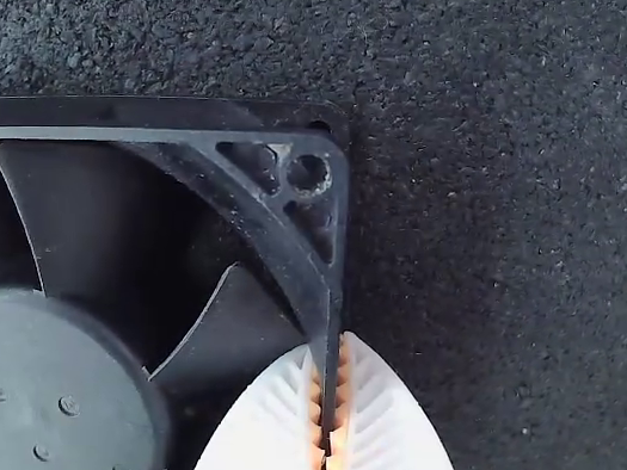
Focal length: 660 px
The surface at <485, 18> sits 10.0 cm from the camera.
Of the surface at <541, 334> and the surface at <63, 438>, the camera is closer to the surface at <63, 438>.
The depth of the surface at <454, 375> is 12.1 cm.
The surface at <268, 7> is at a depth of 10.2 cm.
